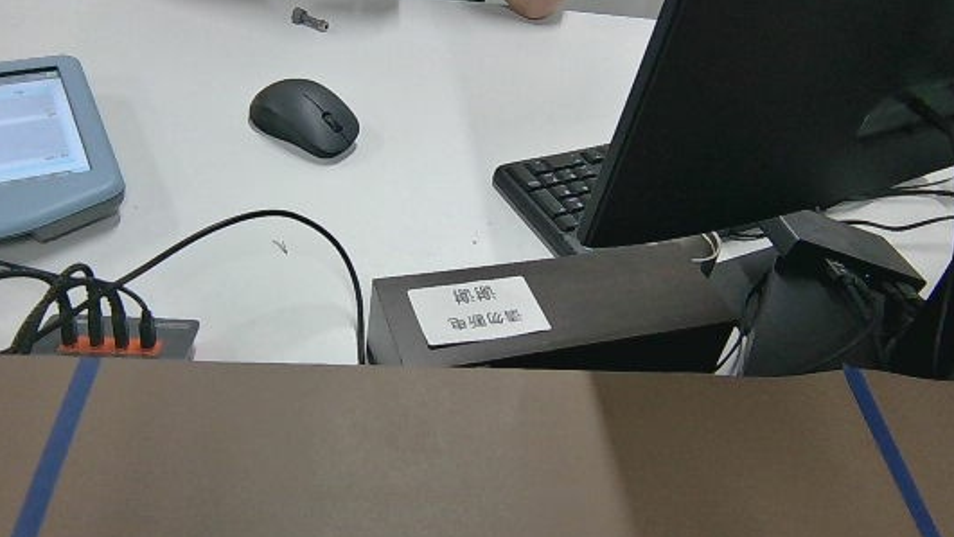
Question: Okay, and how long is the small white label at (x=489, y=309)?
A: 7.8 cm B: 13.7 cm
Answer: A

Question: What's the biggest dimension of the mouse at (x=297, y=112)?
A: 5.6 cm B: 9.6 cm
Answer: B

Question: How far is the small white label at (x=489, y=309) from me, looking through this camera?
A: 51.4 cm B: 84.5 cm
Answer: A

